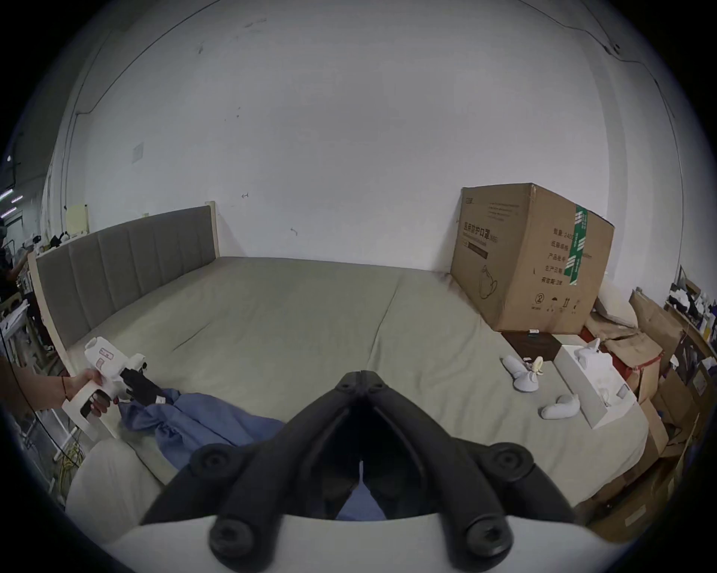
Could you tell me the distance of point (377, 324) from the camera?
62.4 centimetres

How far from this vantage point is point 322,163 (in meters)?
1.004

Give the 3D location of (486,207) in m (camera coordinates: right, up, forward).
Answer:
(0.528, 0.328, 0.738)

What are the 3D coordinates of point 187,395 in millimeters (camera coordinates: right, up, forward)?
(-342, -217, 296)

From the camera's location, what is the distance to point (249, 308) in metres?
0.654

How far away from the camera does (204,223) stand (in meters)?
1.060

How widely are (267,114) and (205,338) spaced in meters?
1.233

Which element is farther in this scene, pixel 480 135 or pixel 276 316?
pixel 480 135

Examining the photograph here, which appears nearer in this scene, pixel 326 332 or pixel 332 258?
pixel 326 332

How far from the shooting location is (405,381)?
42.3 cm

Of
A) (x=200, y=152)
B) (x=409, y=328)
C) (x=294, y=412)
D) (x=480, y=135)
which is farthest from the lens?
(x=200, y=152)

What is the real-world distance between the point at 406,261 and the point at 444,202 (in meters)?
0.392

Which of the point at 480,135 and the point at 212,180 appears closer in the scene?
the point at 480,135

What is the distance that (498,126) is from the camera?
794mm

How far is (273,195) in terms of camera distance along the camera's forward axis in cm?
109.3

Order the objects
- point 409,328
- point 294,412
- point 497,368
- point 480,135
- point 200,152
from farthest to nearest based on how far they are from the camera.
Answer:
point 200,152
point 480,135
point 409,328
point 497,368
point 294,412

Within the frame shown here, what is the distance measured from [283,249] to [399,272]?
0.690 m

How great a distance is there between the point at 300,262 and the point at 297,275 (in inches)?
8.55

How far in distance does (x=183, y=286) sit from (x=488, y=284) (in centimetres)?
131.0

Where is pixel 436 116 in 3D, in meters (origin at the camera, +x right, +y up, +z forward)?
(0.413, 0.902, 0.838)

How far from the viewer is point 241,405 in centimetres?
32.4

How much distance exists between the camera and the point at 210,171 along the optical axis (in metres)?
1.049

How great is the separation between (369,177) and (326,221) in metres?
0.332
